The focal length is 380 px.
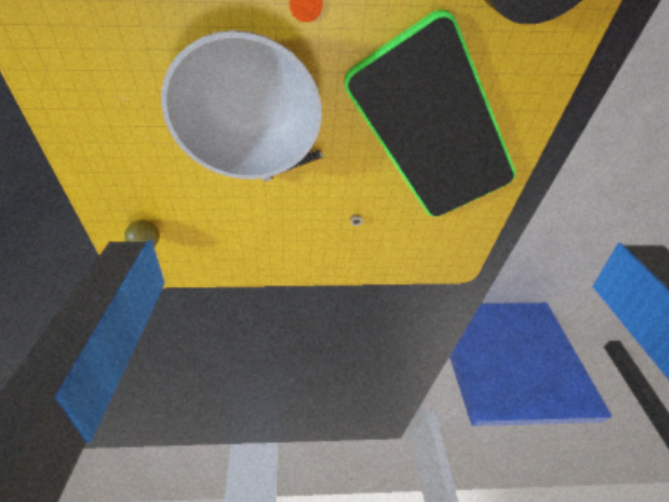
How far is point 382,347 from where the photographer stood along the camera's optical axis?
1.732 feet

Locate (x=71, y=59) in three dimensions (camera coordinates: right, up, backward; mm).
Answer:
(-164, 119, -220)

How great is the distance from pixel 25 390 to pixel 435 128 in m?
0.269

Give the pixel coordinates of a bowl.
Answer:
(241, 104)

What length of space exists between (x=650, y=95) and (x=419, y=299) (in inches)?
37.55

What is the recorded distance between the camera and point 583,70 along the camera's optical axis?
0.851ft

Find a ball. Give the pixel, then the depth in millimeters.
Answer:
(142, 231), 305 millimeters

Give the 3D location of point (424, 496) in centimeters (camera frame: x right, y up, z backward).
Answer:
(54.5, -151.5, -253.0)

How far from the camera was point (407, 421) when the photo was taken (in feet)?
2.446

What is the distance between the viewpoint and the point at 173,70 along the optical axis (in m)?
0.201

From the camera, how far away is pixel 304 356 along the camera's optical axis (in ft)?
1.742

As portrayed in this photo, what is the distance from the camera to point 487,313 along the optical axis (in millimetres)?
1565

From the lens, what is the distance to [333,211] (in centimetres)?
33.4

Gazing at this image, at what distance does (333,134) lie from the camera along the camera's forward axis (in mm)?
277

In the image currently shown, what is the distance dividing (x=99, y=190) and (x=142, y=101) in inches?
3.71

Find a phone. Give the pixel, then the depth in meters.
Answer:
(432,114), 0.264 meters

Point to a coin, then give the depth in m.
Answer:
(305,3), 0.210 m

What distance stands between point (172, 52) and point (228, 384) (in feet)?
1.587
